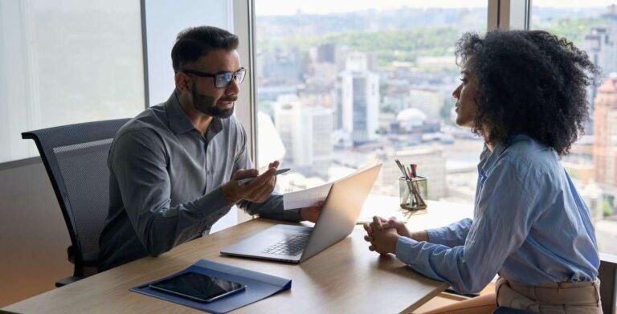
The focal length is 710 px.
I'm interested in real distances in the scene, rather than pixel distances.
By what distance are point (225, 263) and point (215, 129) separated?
2.13 ft

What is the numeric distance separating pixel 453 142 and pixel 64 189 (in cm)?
165

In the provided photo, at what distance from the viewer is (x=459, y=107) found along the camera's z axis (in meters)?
1.93

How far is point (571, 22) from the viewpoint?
108 inches

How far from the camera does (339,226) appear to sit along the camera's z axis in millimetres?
2068

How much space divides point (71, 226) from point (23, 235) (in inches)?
30.7

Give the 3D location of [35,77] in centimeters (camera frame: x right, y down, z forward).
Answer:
(-108, -31, 283)

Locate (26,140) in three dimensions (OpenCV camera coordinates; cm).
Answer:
(-111, -7, 282)

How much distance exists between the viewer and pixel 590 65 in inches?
74.7

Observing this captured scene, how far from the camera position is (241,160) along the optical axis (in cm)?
261

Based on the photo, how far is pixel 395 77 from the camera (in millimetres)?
3223

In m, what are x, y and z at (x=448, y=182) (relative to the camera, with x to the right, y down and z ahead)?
(0.61, 0.11, 3.10)

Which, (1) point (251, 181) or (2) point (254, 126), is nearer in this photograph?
(1) point (251, 181)

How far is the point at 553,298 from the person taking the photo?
173 centimetres

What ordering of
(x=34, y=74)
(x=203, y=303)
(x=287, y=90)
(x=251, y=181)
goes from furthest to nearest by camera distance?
(x=287, y=90) → (x=34, y=74) → (x=251, y=181) → (x=203, y=303)

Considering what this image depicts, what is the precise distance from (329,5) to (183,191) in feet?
5.08

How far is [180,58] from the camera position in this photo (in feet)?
7.75

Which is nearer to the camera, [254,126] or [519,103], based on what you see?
[519,103]

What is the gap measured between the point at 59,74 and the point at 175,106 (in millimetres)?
857

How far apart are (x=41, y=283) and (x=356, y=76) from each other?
5.49 ft

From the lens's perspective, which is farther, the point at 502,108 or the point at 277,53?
the point at 277,53

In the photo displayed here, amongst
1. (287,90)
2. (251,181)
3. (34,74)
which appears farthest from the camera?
(287,90)

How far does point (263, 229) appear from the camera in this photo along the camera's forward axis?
2.25 meters
